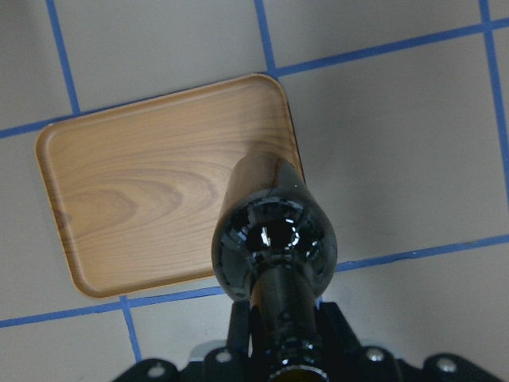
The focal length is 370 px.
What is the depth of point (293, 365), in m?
0.11
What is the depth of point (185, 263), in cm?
45.9
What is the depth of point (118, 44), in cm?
43.5
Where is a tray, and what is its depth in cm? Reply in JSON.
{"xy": [137, 173], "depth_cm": 44.9}
